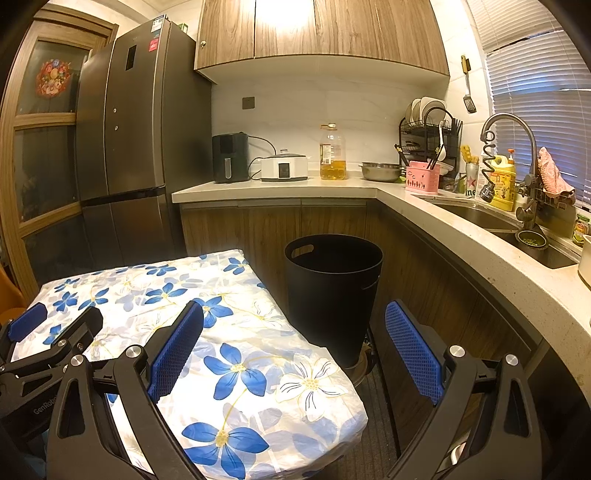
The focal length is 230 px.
**How far is the oil bottle located at (333, 153) located from the air fryer located at (229, 158) in m? Just the number.**
0.60

**How far away does the oil bottle located at (333, 153) sit from the point where this was shot in m? Just the number.**
1.24

**distance from camera to the point at (316, 135) in m? Just the number.**
1.41

**the camera and the L-shaped counter located at (443, 221) less than 0.67 m apart? (Y/N)**
Y

**Which one is closer up, the point at (260, 89) or the black trash bin located at (332, 288)?**
black trash bin located at (332, 288)

**How far from the L-shaped counter located at (443, 221) is the black trash bin located at (332, 288) in m? Just the number.**
0.29

**The air fryer located at (229, 158) is how far from the camera in m? Just the number.**
1.23

**Camera distance of the point at (287, 435) in m? Just the number.**
0.20

